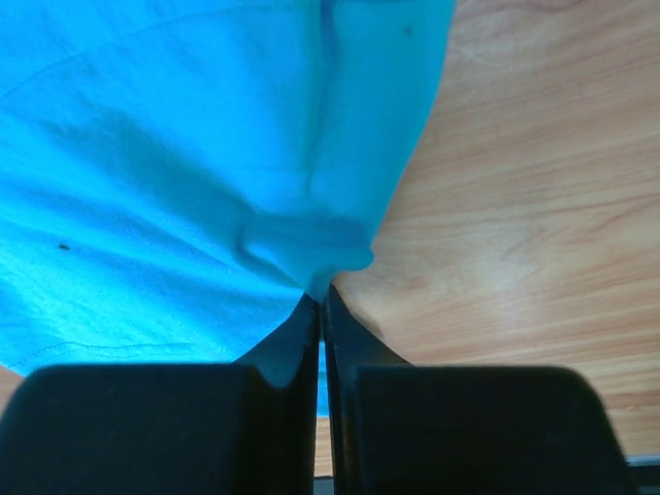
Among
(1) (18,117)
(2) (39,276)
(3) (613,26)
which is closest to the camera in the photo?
(3) (613,26)

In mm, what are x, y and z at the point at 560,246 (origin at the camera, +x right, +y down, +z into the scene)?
(77, 0, 130)

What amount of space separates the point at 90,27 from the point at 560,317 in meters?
0.176

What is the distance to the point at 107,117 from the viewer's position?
109mm

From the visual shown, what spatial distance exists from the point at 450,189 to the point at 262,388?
96mm

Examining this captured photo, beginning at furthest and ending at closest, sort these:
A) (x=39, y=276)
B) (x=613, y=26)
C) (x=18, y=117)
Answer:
(x=39, y=276)
(x=18, y=117)
(x=613, y=26)

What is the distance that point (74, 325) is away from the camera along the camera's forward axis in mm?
172

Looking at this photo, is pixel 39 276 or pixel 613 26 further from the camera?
pixel 39 276

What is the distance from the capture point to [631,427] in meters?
0.201

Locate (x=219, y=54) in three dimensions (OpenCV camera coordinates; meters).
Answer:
(-0.025, -0.046, 0.095)

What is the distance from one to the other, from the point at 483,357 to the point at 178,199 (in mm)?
138

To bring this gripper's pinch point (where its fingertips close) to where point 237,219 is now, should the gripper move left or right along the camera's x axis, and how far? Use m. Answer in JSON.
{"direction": "left", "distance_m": 0.027}

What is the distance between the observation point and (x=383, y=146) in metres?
0.109

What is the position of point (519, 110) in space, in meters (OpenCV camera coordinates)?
(0.050, -0.035, 0.102)

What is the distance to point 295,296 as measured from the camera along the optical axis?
14.7 cm

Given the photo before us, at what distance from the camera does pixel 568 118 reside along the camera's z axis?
102 millimetres

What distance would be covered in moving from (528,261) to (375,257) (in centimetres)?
5.2

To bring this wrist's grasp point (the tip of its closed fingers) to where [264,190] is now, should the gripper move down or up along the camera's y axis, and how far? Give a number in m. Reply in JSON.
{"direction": "up", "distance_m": 0.037}

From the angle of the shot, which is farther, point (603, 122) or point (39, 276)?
point (39, 276)

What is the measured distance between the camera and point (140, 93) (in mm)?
104

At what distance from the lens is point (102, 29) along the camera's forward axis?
95 millimetres

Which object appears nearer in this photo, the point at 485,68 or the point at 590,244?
the point at 485,68

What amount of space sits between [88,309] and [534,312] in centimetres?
17.8

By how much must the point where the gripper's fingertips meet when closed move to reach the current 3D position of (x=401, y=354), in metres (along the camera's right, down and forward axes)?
(0.034, 0.027, 0.024)

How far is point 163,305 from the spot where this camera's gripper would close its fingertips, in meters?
0.063

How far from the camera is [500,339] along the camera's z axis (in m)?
0.163
